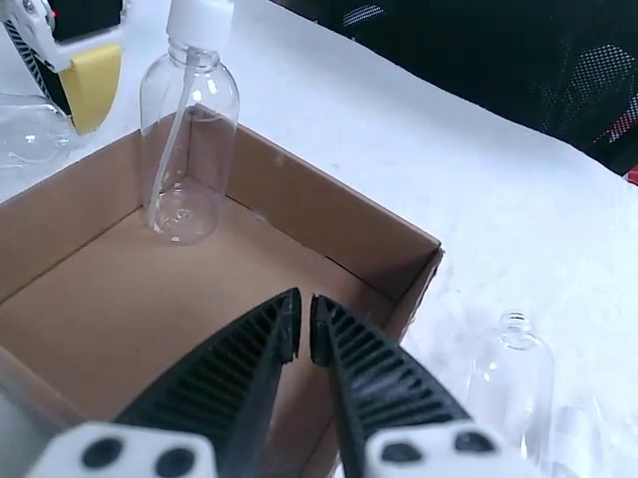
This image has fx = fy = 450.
<question>Checking: how far is point [380, 249] from my camera right now? Report lengths in inches. No need to be exact.</question>
<answer>Approximately 9 inches.</answer>
<question>Tell me the distance between point [317, 238] and point [48, 310]. Report lengths in inches. No need to be exact.</question>
<answer>It comes to 5 inches.</answer>
<question>How far are point [248, 383] and point [380, 249] from each other? Report lengths in inches. No need to be exact.</question>
<answer>Around 6 inches, point to point.</answer>
<question>Work out whether point [248, 383] or point [518, 294] is the more distant one.</question>
<answer>Point [518, 294], I'd say.</answer>
<question>in the picture how much farther away point [367, 88] is than point [48, 310]
Report lengths in inches. No need to be exact.</question>
<answer>Depth difference is 8 inches.</answer>
<question>does the camera sit more than 20 inches from point [63, 131]</question>
<answer>nope</answer>
<question>What's the depth of point [317, 238] in this frame? Report lengths in inches. No need to be exact.</question>
<answer>It's roughly 10 inches from the lens.</answer>
